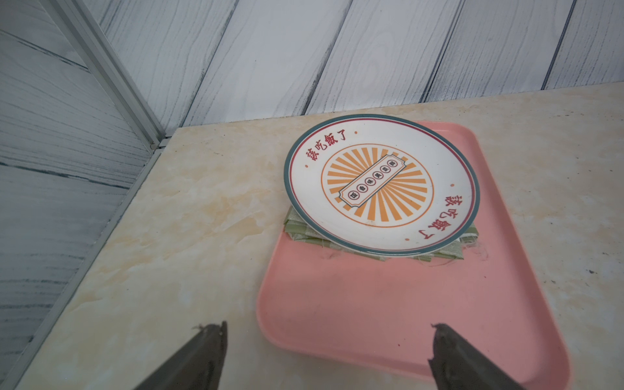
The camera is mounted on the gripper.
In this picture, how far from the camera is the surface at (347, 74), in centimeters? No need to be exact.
37
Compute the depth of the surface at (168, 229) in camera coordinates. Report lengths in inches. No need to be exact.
9
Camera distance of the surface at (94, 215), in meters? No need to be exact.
0.30
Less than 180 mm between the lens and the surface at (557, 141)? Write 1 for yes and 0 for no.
0
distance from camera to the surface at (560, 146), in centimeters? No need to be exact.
29
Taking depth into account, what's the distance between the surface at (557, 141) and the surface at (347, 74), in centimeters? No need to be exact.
31
